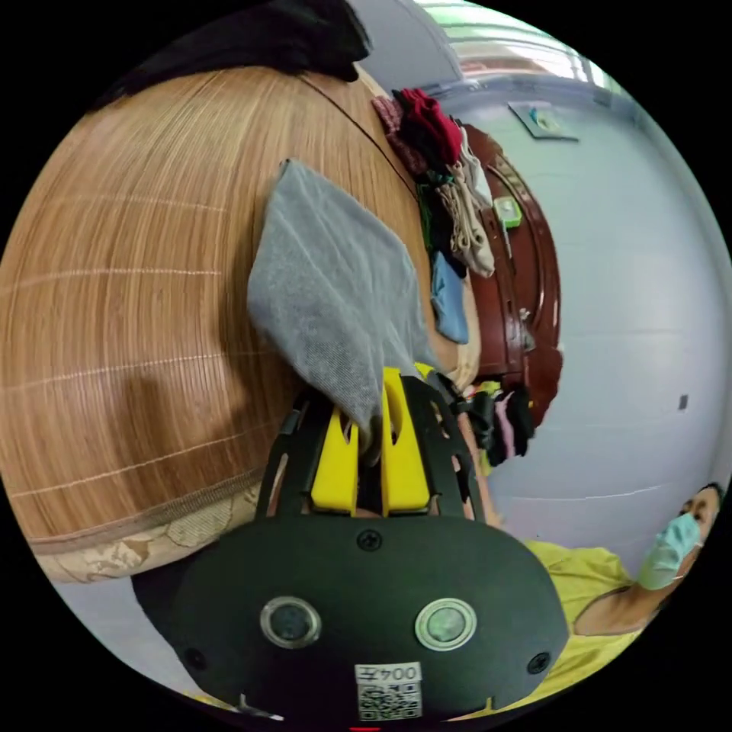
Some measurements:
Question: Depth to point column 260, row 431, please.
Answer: 18.0 centimetres

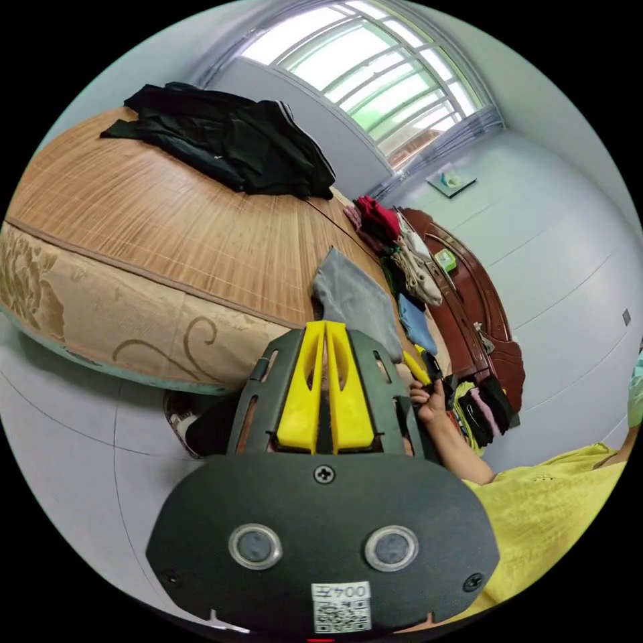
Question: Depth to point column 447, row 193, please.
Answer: 157.3 centimetres

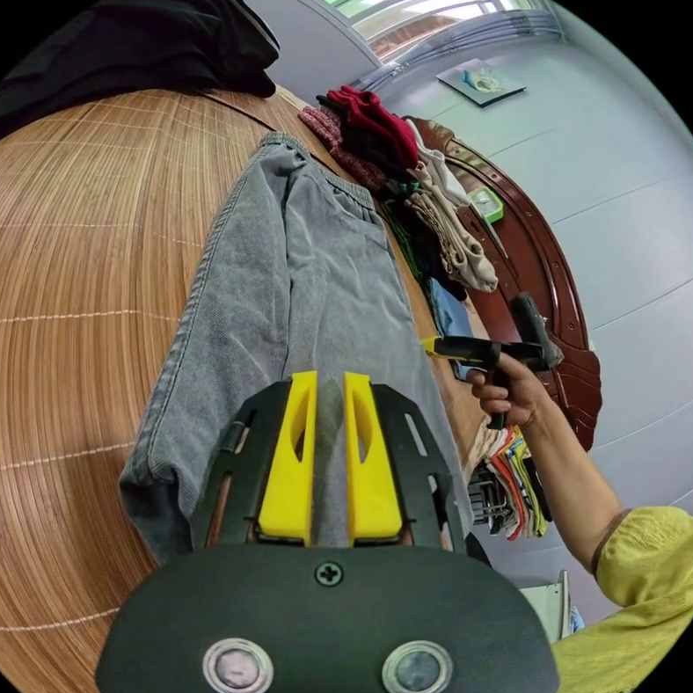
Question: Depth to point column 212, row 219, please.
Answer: 18.3 centimetres

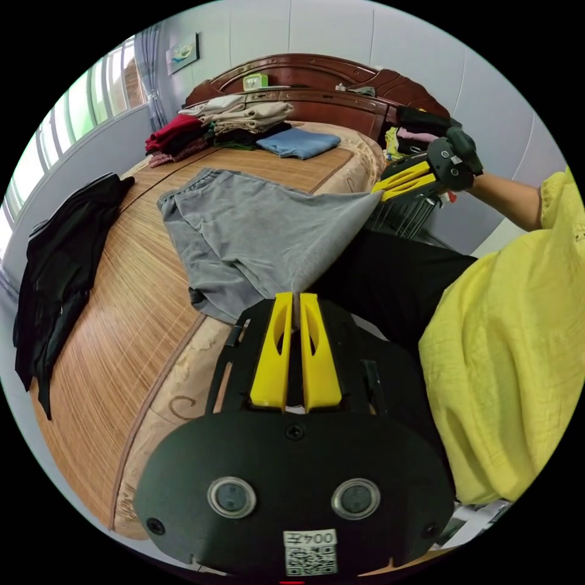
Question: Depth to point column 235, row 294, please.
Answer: 28.6 centimetres

